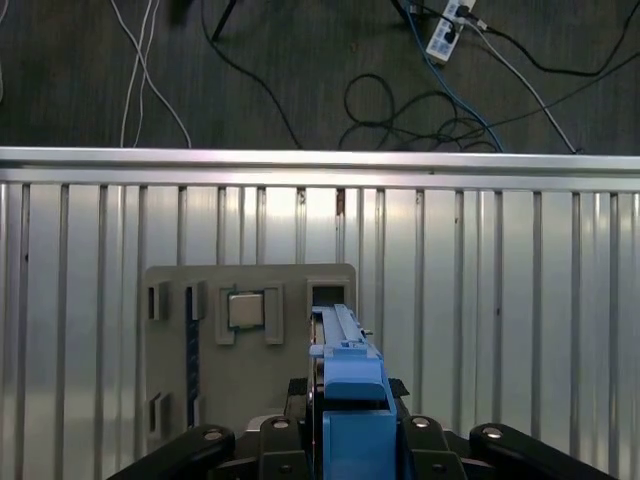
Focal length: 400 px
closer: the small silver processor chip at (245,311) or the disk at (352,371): The disk.
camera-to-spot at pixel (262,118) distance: 125.1cm.
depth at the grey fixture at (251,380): 38.8cm.
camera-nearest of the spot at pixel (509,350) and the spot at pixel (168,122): The spot at pixel (509,350).
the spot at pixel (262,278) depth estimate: 38.9cm.
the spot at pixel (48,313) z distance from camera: 39.8cm.
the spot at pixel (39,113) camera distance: 125.9cm.
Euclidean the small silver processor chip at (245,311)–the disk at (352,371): 27.0cm.
